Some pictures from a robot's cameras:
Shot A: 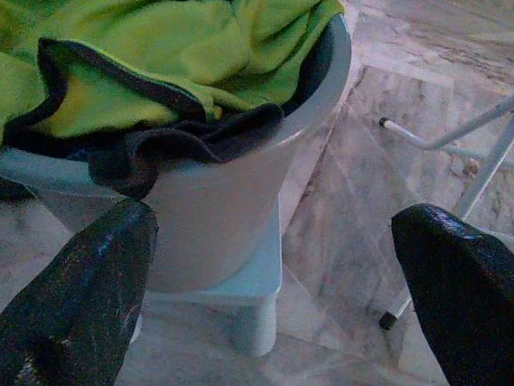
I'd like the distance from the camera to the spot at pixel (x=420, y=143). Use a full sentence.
The distance from the camera to the spot at pixel (x=420, y=143) comes out to 913mm.
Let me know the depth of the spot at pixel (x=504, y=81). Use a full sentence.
From where the picture was taken, the spot at pixel (x=504, y=81) is about 1233mm away.
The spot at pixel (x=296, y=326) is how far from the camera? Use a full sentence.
The depth of the spot at pixel (x=296, y=326) is 733mm.
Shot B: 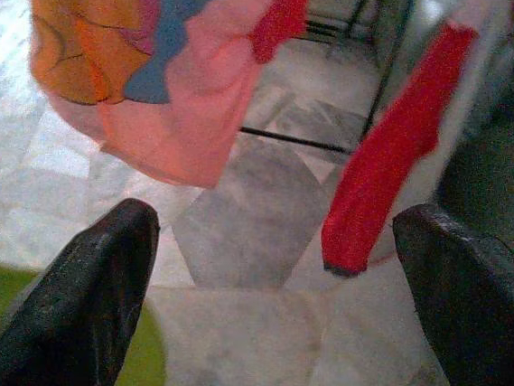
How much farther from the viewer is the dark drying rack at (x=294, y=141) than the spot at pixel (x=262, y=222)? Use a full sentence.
Relative to the spot at pixel (x=262, y=222), the dark drying rack at (x=294, y=141) is further back by 205mm.
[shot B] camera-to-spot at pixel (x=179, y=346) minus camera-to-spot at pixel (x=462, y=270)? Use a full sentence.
From the viewpoint, the spot at pixel (x=179, y=346) is farther than the spot at pixel (x=462, y=270) by approximately 613mm.
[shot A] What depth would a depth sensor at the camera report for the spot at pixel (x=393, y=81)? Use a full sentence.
The distance from the camera to the spot at pixel (x=393, y=81) comes out to 1177mm.
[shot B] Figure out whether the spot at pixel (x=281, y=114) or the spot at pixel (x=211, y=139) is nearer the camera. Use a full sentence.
Between the spot at pixel (x=281, y=114) and the spot at pixel (x=211, y=139), the nearer to the camera turns out to be the spot at pixel (x=211, y=139).
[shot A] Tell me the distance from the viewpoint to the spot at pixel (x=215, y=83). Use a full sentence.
The spot at pixel (x=215, y=83) lies at roughly 250mm from the camera.
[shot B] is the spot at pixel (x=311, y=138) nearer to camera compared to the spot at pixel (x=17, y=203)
No.
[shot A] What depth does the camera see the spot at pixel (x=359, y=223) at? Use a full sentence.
By my estimate, the spot at pixel (x=359, y=223) is 876mm from the camera.
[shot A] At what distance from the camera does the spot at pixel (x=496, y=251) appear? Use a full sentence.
From the lens, the spot at pixel (x=496, y=251) is about 72mm away.
